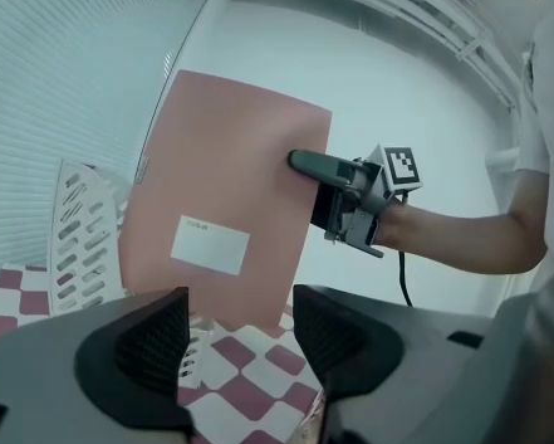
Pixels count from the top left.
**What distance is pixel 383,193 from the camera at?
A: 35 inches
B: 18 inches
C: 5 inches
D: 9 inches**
D: 9 inches

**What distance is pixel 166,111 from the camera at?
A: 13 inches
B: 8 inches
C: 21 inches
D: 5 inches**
B: 8 inches

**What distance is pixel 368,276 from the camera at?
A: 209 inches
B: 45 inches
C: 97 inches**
B: 45 inches

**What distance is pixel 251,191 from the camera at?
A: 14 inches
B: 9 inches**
B: 9 inches

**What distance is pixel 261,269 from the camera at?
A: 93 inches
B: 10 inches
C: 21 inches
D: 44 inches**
B: 10 inches

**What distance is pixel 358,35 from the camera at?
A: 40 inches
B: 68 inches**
A: 40 inches

